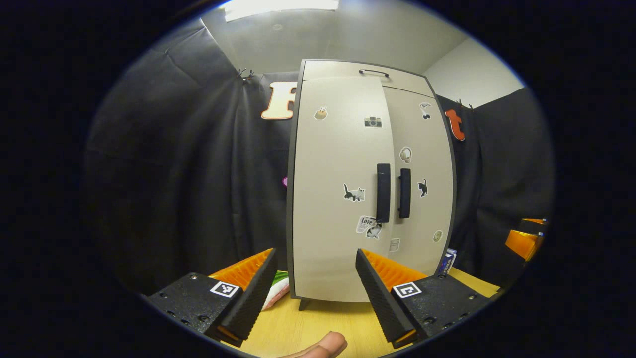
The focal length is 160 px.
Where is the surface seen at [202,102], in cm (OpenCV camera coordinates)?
(-50.8, -40.0, 47.4)

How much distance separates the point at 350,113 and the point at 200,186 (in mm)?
626

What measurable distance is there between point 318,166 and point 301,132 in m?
0.11

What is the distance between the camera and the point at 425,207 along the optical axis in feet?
1.26

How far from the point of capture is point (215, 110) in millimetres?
574

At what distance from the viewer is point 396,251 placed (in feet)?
1.25

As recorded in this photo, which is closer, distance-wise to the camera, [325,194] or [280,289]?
[325,194]

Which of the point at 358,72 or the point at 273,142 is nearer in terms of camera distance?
the point at 358,72

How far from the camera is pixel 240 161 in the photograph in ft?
2.41

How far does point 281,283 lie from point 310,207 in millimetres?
397

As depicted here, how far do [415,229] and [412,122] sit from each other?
1.224 ft

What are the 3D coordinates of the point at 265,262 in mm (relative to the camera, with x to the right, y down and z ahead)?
(-42, 73, 107)

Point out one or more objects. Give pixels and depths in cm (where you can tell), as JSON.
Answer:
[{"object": "blue box", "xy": [447, 261]}, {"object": "wooden table", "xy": [318, 323]}, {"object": "pale shoe cabinet", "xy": [338, 164], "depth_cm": 36.8}]

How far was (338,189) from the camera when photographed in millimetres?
364

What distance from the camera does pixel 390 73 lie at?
0.43 m

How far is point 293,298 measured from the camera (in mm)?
369

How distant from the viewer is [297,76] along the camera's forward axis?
2.448 ft

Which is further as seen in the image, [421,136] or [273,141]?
[273,141]
